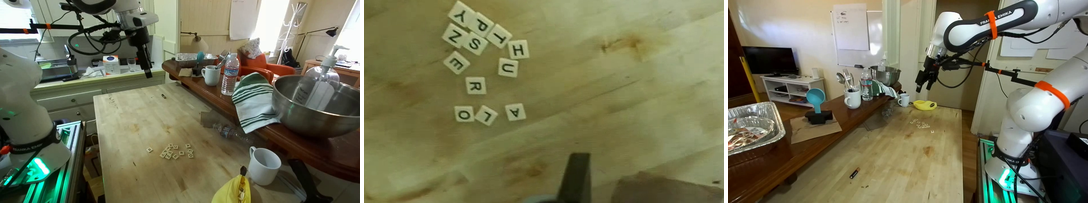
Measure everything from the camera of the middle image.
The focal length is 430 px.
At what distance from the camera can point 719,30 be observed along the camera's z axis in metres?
0.418

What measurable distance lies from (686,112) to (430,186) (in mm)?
318

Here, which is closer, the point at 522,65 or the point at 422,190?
the point at 522,65

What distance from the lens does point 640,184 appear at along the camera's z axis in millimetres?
525

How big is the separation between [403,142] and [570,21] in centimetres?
23.5

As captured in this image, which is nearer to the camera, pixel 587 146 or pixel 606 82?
pixel 606 82

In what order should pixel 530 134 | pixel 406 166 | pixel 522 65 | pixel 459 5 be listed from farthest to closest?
pixel 406 166, pixel 530 134, pixel 522 65, pixel 459 5

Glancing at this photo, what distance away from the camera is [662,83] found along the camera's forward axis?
1.481 ft

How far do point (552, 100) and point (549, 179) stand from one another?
0.364ft

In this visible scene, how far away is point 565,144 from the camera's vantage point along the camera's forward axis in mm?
500

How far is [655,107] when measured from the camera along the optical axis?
18.43 inches

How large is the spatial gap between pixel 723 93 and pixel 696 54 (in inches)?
2.38

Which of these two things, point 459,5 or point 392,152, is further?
point 392,152

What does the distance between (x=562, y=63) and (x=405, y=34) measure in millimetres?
151

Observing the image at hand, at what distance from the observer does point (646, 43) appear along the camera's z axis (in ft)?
1.413

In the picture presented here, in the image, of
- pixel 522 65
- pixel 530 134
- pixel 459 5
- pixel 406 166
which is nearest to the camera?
pixel 459 5

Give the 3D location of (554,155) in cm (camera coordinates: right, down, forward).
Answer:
(1.3, 6.4, 50.9)

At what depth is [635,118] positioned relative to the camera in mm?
477

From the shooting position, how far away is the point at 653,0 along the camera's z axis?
16.09 inches

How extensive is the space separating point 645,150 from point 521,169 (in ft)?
0.495

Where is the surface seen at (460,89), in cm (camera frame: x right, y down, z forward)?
(-8.4, -1.2, 47.1)

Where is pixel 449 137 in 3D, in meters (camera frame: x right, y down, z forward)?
(-0.103, 0.041, 0.503)

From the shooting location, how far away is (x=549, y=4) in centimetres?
41.9
